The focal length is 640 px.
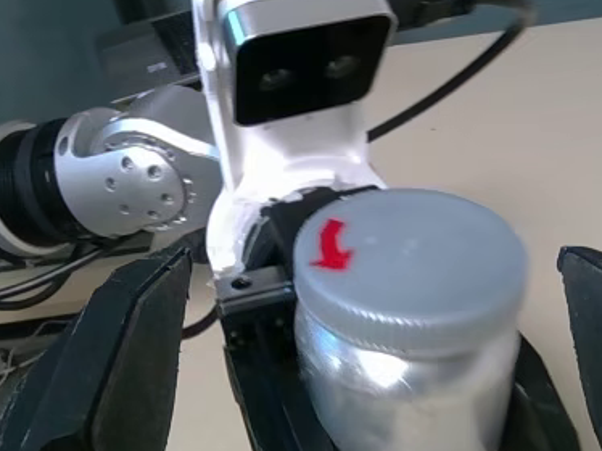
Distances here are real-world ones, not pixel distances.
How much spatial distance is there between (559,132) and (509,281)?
44.2cm

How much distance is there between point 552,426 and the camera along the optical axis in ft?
0.476

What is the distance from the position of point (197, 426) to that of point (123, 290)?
24.6 cm

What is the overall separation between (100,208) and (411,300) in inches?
7.76

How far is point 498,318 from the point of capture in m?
0.122

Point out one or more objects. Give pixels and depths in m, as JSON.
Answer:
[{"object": "bottle", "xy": [406, 331], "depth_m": 0.120}]

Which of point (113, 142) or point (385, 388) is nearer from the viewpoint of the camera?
point (385, 388)

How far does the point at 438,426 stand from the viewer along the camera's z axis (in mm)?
135

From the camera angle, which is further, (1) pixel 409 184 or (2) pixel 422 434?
(1) pixel 409 184

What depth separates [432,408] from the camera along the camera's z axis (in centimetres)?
13.2

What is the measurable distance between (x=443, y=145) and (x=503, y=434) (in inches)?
15.97

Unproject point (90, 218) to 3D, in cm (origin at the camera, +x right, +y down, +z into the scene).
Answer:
(-9.5, -0.3, 28.9)

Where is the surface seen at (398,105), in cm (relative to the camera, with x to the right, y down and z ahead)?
(9.6, -11.8, 62.1)

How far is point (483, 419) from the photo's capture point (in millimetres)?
139

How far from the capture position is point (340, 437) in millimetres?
144

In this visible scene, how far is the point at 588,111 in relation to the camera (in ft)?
1.782

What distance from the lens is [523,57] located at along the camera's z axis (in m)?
0.672
